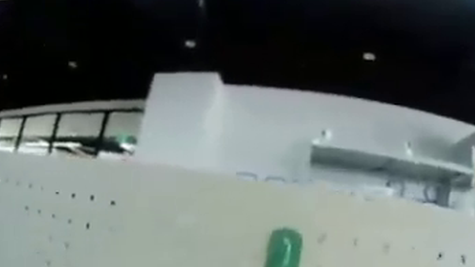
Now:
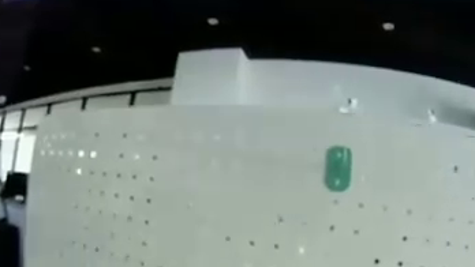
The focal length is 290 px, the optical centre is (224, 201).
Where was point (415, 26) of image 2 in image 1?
[396, 57]
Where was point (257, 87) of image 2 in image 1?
[230, 114]
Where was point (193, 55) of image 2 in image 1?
[168, 77]
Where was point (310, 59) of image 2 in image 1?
[286, 87]
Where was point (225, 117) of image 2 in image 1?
[150, 183]
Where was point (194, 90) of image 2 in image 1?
[167, 114]
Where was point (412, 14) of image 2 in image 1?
[395, 45]
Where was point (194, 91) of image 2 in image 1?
[167, 115]
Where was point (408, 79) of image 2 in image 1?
[386, 110]
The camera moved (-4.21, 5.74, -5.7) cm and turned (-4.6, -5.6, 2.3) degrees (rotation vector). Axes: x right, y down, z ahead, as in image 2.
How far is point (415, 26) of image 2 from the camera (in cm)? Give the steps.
Same point in image 1: (396, 57)
Lens distortion: too large to triangulate
Depth by eye ≈ 173.1 cm
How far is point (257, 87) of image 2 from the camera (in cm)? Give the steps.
Same point in image 1: (230, 114)
Lens distortion: too large to triangulate
Depth by eye ≈ 279.1 cm
